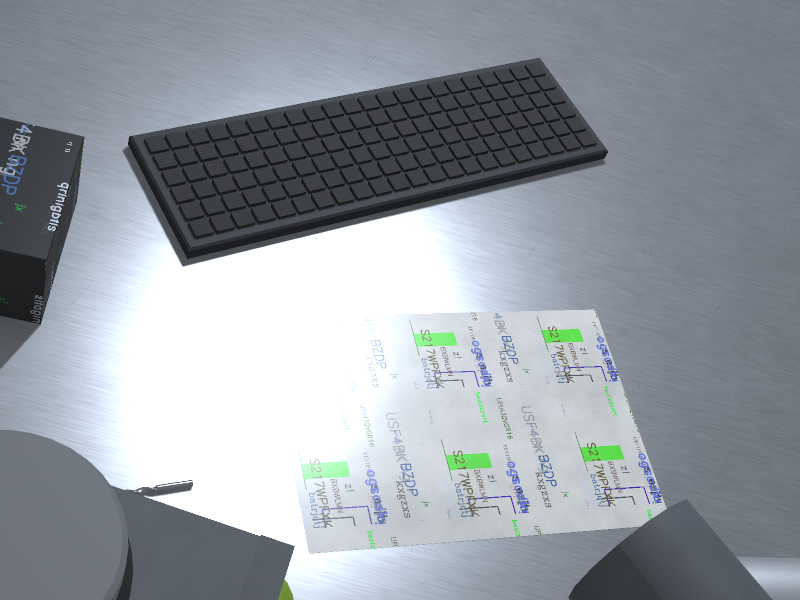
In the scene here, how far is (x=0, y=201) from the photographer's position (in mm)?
1019

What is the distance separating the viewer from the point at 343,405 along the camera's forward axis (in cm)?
108.6

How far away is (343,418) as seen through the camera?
1079 millimetres

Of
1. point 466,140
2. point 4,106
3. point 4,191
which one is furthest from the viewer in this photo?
point 466,140

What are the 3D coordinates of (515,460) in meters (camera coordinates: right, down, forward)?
(0.091, 0.127, 1.097)

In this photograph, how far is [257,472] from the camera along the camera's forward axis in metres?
1.030

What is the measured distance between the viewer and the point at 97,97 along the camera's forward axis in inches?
47.85

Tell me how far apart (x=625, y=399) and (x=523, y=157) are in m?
0.258

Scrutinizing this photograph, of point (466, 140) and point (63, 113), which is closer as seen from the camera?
point (63, 113)

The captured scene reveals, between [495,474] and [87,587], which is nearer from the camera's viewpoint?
[87,587]

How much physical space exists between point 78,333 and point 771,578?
0.567 metres

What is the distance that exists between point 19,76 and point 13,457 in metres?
0.834

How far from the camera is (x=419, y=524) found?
3.408ft

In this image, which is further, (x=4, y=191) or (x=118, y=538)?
(x=4, y=191)

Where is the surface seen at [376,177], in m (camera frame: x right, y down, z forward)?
(-0.021, -0.108, 1.223)

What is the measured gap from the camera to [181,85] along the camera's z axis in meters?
1.251

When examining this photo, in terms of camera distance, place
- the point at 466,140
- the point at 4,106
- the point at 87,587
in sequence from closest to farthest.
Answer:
the point at 87,587
the point at 4,106
the point at 466,140

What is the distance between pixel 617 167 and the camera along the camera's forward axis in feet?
4.380

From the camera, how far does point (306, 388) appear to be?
3.565ft

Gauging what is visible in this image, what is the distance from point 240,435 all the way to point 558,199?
16.12 inches

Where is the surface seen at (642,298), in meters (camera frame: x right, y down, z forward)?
(0.216, -0.001, 1.239)

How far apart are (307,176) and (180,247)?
0.133 metres

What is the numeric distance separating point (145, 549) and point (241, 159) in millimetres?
643
